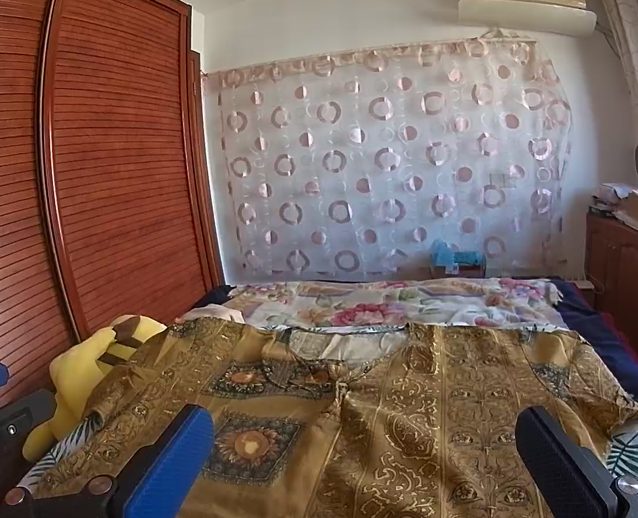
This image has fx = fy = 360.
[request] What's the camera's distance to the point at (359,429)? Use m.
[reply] 0.31
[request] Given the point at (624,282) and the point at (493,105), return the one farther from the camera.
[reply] point at (493,105)
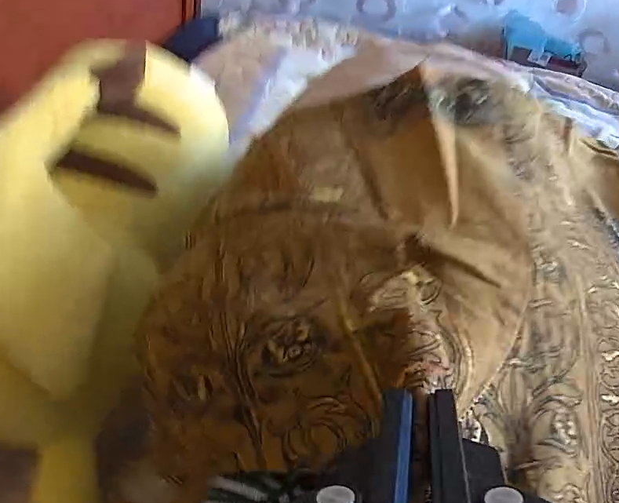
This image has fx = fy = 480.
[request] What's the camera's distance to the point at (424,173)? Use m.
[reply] 0.21
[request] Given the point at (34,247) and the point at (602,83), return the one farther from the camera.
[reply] point at (602,83)
